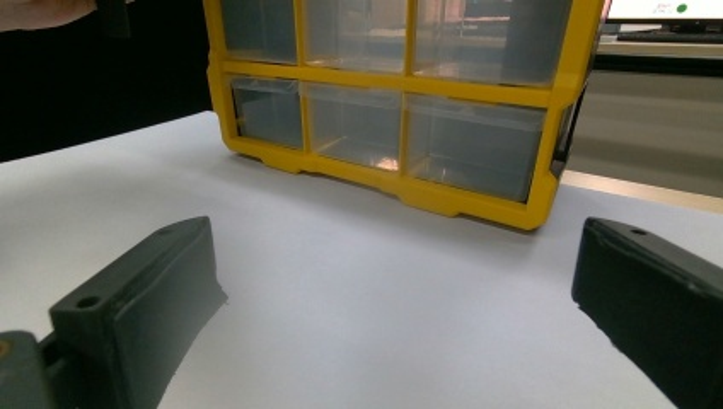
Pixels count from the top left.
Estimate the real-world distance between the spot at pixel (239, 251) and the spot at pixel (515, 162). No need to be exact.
About 24 cm
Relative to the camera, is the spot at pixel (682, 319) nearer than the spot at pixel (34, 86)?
Yes
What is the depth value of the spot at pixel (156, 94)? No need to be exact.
About 104 cm
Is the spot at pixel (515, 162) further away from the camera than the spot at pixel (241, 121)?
No
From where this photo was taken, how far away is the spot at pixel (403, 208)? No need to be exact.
About 36 cm
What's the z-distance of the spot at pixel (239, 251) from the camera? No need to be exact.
About 30 cm
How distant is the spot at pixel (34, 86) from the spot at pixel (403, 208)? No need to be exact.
About 96 cm
